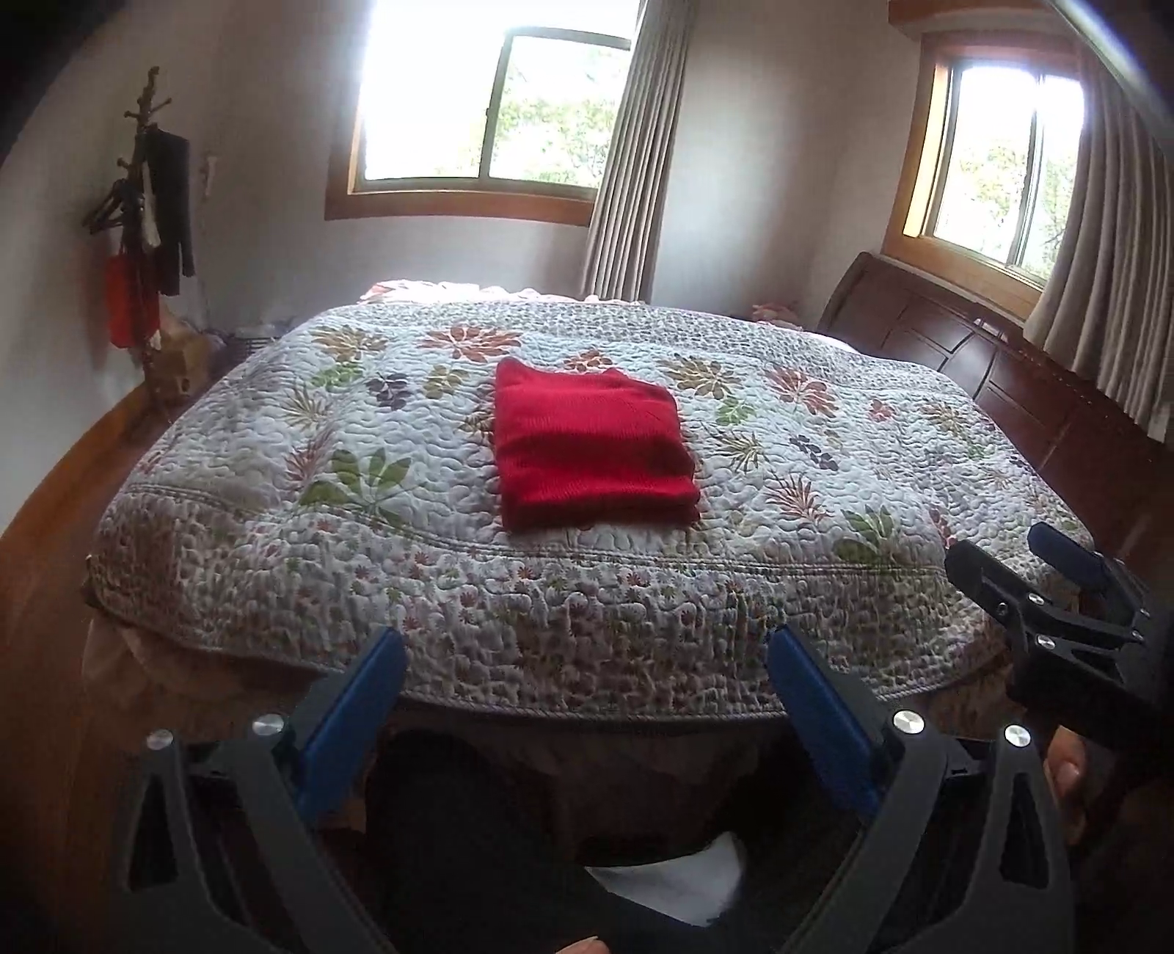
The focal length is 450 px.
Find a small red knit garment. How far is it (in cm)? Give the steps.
Position in the image: (585, 448)
Edges: (494, 444), (681, 439)
Span in the image = sqrt((681 - 494)^2 + (444 - 439)^2) = 187 px
Actual span: about 21.6 cm
Depth = focal length * actual span / span in the image = 450 * 21.6 / 187 = 52.0 cm
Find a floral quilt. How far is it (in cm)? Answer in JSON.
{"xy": [320, 505], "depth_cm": 38.9}
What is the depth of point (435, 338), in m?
0.691
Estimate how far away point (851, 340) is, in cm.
168.2
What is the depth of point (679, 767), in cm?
44.4
